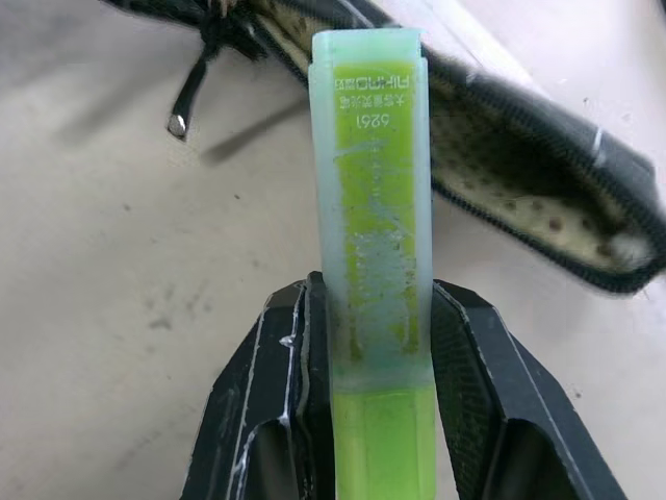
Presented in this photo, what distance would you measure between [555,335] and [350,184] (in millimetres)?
105

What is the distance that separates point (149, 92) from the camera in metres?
0.17

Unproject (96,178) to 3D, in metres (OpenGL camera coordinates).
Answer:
(-0.091, 0.028, -0.159)

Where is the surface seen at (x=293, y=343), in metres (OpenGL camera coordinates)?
(-0.006, -0.016, -0.069)

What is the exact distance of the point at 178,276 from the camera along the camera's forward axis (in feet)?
0.49

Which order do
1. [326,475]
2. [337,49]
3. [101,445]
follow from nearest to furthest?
[326,475] → [337,49] → [101,445]

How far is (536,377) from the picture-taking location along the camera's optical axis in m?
0.06

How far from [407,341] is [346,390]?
0.057 feet

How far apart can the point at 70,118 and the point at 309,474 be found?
173 mm

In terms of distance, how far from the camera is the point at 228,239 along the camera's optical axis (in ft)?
0.51

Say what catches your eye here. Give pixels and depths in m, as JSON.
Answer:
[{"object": "highlighter", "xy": [374, 208], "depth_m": 0.088}]

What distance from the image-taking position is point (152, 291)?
14.6 centimetres

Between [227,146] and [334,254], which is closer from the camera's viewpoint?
[334,254]

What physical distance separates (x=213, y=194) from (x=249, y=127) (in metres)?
0.03

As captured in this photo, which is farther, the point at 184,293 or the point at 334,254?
the point at 184,293

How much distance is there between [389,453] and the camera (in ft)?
0.30

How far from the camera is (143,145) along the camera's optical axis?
0.17 meters

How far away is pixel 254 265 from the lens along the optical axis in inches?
6.07
